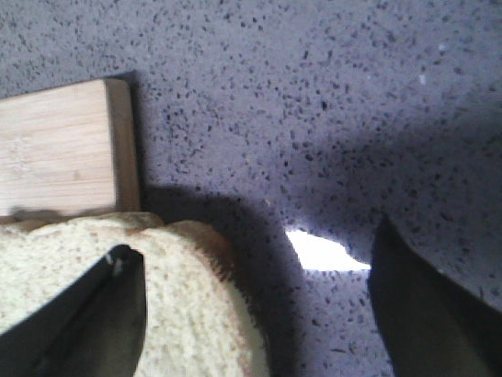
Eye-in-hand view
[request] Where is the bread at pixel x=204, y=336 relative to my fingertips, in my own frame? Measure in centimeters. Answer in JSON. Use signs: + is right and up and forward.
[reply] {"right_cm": -1.8, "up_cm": -4.9, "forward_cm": 3.2}
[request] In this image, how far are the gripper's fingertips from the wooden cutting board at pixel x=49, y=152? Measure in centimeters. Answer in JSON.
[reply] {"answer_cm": 14.6}
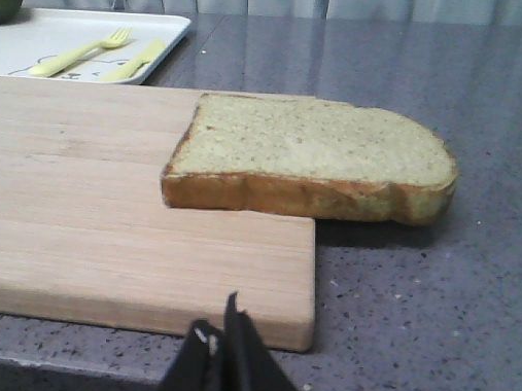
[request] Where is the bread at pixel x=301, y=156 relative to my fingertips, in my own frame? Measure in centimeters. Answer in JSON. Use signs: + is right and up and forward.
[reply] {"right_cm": 4.1, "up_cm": 1.0, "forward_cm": 15.2}
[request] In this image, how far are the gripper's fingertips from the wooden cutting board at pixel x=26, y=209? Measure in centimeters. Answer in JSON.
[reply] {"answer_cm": 16.0}
